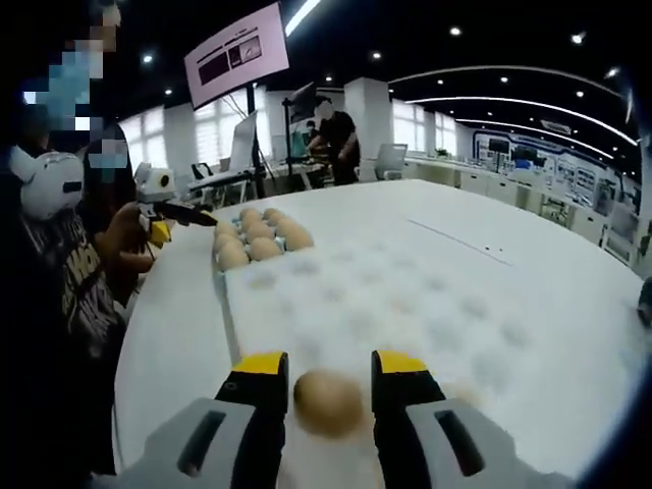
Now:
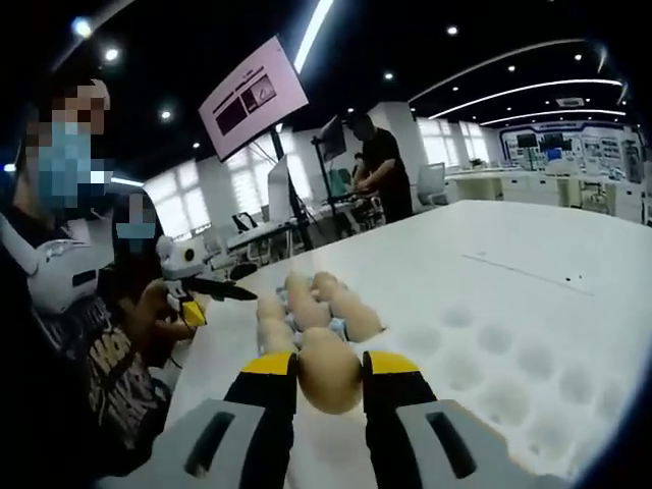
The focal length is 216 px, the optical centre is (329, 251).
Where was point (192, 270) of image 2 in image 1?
[164, 195]
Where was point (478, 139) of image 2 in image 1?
[450, 132]
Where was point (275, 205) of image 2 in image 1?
[236, 158]
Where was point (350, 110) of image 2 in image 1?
[328, 79]
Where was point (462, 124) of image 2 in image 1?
[437, 115]
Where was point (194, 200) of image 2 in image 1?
[155, 146]
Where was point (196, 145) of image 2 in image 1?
[168, 92]
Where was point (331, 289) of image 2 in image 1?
[278, 218]
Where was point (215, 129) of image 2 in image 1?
[195, 78]
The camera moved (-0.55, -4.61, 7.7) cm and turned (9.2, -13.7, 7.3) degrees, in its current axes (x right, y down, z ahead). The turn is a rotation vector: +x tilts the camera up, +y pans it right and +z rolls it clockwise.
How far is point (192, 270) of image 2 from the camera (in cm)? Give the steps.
Match in image 1: (164, 195)
Lens distortion: too large to triangulate
Estimated depth ≈ 33.7 cm
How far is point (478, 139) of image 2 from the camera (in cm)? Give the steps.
Match in image 1: (450, 132)
Lens distortion: too large to triangulate
Estimated depth ≈ 471.5 cm
